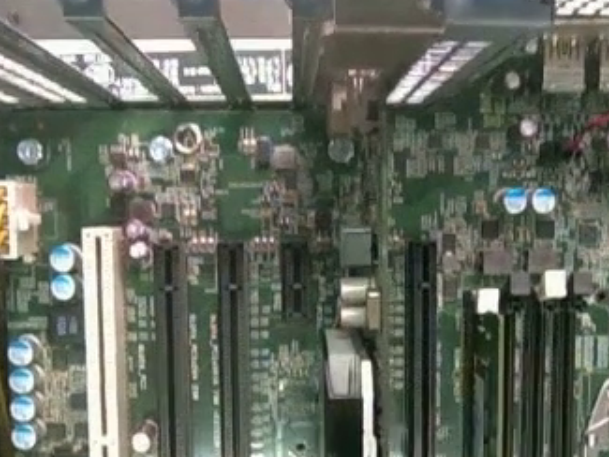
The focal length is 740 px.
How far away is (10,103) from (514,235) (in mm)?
165

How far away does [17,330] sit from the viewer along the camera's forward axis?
24.2 cm

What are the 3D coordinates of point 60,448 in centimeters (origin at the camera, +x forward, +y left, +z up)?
(24.2, 8.0, -7.3)

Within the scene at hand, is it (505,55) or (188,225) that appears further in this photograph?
(188,225)

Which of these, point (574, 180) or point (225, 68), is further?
point (574, 180)

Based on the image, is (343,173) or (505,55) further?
(343,173)

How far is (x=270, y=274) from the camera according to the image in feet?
0.799

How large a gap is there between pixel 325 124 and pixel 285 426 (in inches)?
3.97

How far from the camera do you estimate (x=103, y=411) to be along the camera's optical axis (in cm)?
23.3

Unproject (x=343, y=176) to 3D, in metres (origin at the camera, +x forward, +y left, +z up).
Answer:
(0.244, -0.013, 0.017)

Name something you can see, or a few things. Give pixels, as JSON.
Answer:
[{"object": "gpu", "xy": [353, 377]}]

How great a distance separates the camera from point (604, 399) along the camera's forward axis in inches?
9.63

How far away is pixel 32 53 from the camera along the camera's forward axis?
167 millimetres

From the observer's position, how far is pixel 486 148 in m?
0.244

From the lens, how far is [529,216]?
0.801 feet

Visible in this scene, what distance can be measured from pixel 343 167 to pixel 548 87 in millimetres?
69

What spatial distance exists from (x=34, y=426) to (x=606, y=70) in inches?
8.44

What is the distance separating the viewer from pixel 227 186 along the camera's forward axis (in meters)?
0.243
